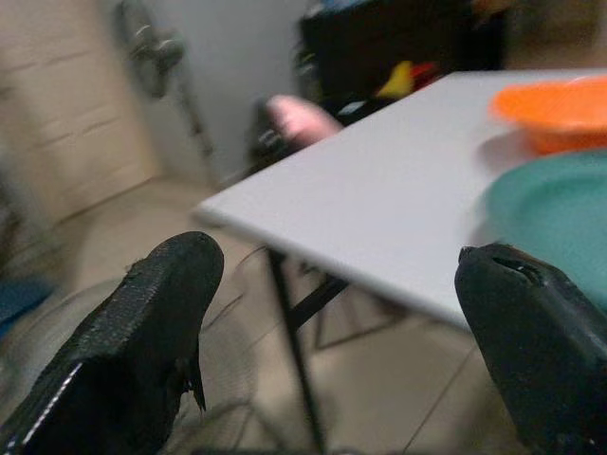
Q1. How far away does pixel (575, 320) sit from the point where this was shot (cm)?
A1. 6.3 cm

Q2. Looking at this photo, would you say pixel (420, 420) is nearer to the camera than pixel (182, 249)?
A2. no

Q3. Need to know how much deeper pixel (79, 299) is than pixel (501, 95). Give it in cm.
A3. 20.4 cm

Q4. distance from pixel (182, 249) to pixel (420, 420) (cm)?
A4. 93.6 cm

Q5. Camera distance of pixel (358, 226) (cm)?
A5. 39.2 cm

